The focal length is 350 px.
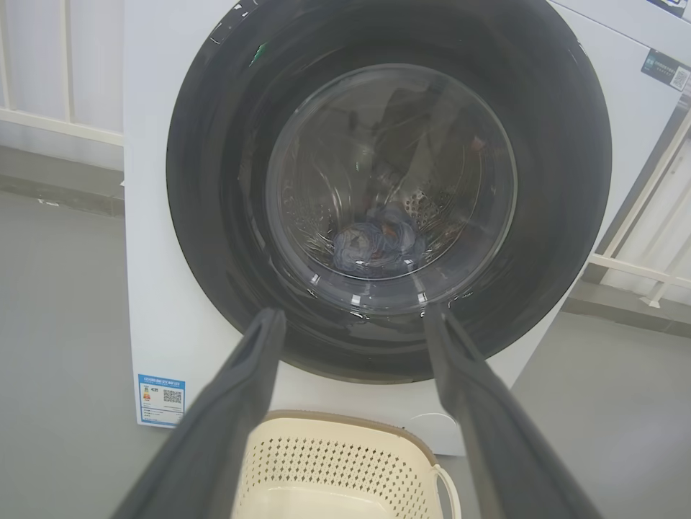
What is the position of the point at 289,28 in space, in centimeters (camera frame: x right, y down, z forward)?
(-4.7, -19.7, 29.3)

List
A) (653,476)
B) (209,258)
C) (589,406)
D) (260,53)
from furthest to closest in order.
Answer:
(589,406), (653,476), (209,258), (260,53)

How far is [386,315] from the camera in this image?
458mm

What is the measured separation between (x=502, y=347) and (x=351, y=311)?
0.647 feet

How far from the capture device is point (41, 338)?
0.674 meters

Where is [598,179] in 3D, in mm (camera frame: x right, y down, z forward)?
(265, -84, 344)

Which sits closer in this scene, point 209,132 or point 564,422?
point 209,132

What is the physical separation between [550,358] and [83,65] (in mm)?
1548

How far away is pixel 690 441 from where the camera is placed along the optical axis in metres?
0.807

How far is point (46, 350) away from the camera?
0.654 metres

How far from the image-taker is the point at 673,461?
29.09 inches

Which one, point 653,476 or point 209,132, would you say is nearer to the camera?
point 209,132

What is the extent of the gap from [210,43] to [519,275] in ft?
1.322

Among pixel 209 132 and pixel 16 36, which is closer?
pixel 209 132

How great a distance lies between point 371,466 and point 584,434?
571mm

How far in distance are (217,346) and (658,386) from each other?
1.267 m

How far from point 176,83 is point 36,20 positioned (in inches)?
36.62

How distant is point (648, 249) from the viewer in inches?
53.00

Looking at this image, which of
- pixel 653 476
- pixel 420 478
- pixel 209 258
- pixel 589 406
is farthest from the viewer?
pixel 589 406

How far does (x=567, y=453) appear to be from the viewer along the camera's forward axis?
2.280 feet

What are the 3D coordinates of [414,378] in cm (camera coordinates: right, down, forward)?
(9.2, 15.7, 45.9)

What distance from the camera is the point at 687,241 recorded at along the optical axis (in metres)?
1.315

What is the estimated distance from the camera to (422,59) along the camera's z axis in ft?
1.045
